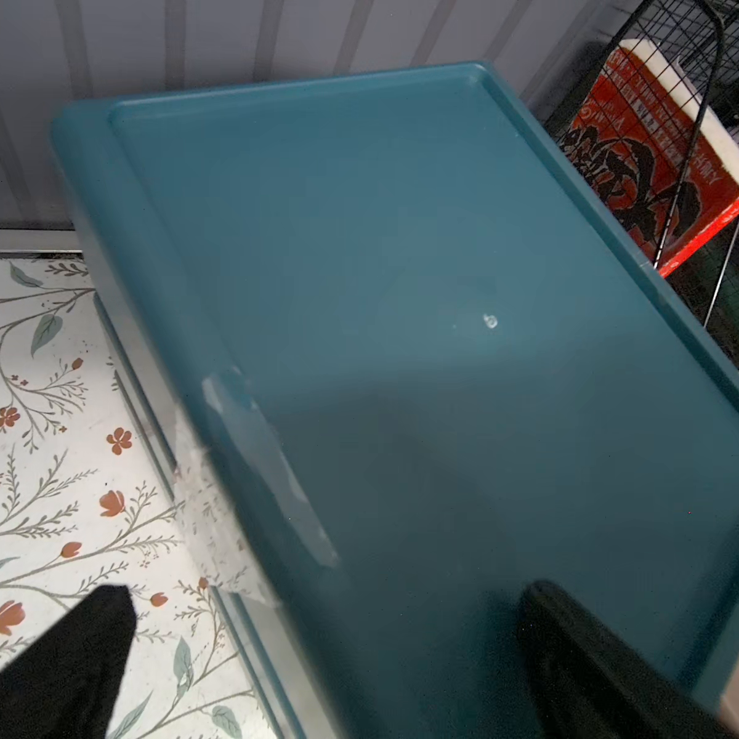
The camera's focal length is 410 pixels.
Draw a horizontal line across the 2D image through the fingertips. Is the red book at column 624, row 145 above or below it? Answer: above
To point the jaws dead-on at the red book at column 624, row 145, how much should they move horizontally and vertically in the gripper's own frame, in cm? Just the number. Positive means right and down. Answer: [23.0, -8.8]
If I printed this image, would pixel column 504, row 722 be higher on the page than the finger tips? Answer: no
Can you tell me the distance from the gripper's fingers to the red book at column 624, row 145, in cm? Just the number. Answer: 37.6
